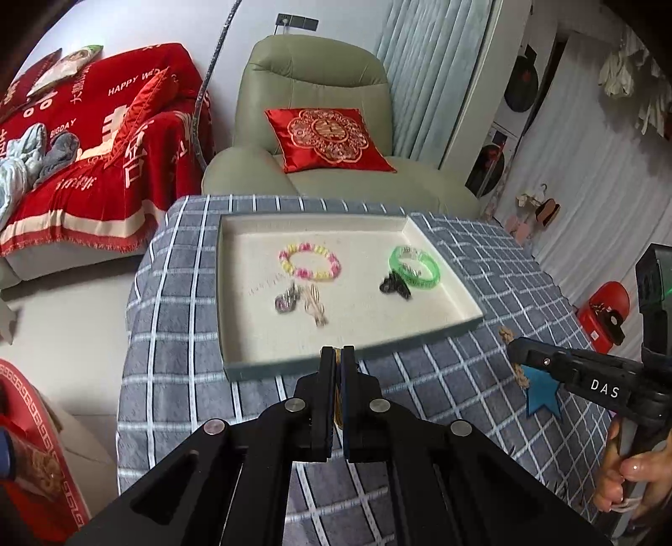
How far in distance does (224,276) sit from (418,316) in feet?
0.740

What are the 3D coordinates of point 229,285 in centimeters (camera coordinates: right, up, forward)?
(-11.8, 0.3, 26.0)

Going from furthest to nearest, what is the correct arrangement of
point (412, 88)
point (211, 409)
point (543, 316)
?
point (412, 88) → point (543, 316) → point (211, 409)

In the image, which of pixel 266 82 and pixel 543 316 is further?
pixel 266 82

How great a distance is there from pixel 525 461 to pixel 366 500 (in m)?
0.189

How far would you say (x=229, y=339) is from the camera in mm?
216

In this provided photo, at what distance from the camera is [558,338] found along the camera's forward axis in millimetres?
328

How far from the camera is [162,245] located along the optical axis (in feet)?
0.911

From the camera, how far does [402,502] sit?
42 mm

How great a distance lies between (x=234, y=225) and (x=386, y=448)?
0.317 meters

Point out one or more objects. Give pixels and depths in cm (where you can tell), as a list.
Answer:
- red cushion (328,139): 80.7 cm
- cream-lined jewelry tray (273,372): 19.7 cm
- gold brooch (315,309): 26.4 cm
- silver heart pendant (286,300): 25.9 cm
- red-covered sofa (105,147)
- pink-yellow bead bracelet (310,261)

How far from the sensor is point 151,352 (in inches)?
7.24

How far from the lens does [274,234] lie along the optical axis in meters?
0.339

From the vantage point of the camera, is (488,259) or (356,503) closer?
(356,503)

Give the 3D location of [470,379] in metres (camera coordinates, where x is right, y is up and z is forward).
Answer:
(0.144, -0.101, 0.246)

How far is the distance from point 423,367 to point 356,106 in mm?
1207

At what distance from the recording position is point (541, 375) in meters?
0.270

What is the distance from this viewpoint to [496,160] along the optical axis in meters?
1.330
